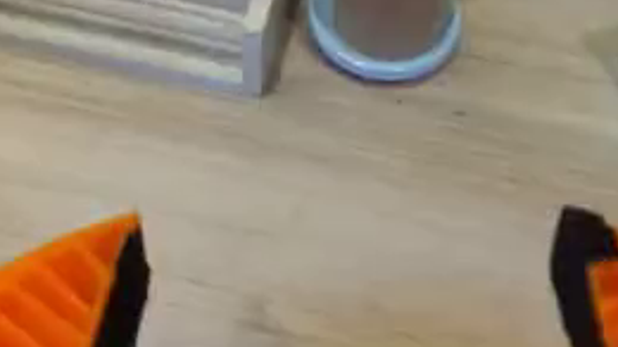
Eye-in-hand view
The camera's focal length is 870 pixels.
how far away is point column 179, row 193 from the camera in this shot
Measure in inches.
16 in
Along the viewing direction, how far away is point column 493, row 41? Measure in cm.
46 cm
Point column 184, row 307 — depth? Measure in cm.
37 cm
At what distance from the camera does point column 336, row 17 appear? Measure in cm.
43 cm
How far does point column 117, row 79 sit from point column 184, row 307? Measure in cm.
12 cm
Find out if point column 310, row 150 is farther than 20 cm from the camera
yes
